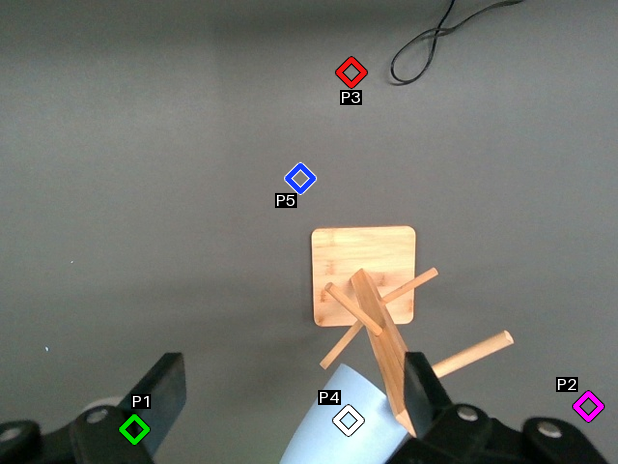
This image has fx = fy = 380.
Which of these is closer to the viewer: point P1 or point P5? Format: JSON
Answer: {"value": "point P1"}
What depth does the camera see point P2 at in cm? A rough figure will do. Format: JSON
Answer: {"value_cm": 65}
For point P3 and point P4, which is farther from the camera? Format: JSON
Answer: {"value": "point P3"}
